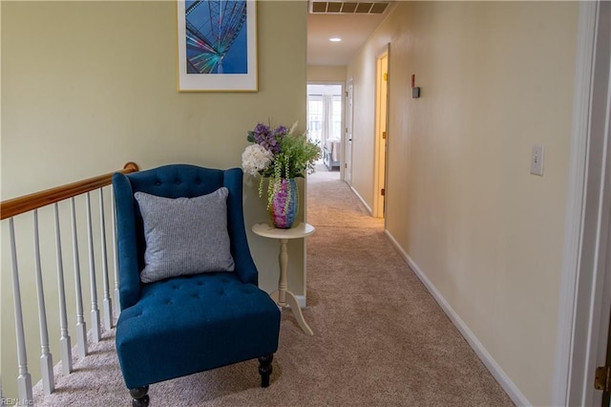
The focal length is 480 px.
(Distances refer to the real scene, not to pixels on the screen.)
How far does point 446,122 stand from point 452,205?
1.80 ft

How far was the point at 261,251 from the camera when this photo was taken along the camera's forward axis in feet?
10.1

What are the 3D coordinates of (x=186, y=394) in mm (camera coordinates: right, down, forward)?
(-532, 853, 2139)

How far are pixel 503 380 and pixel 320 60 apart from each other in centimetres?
752

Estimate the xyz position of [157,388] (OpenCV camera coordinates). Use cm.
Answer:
(-68, 84, 218)

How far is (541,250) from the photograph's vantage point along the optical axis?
1.88 m

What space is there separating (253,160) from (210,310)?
89cm

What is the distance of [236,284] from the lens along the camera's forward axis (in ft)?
7.48

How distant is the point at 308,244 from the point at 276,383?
8.65ft

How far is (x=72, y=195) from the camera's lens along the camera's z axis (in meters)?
2.23

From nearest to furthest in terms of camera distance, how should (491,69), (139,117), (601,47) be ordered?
(601,47)
(491,69)
(139,117)

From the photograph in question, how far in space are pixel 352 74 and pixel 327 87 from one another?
19.4ft

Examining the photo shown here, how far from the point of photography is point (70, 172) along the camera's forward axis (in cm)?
295

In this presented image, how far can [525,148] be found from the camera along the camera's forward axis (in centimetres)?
200

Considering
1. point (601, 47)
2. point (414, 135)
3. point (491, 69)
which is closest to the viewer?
point (601, 47)

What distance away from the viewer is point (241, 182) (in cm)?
261

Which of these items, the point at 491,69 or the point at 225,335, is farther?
the point at 491,69

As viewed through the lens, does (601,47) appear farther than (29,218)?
No

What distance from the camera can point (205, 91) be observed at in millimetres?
2896

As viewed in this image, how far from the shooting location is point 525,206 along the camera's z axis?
2.01 metres

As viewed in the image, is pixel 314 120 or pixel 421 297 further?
pixel 314 120

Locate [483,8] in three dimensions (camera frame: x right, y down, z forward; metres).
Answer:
(0.91, -1.00, 2.44)

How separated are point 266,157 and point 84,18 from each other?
1395mm
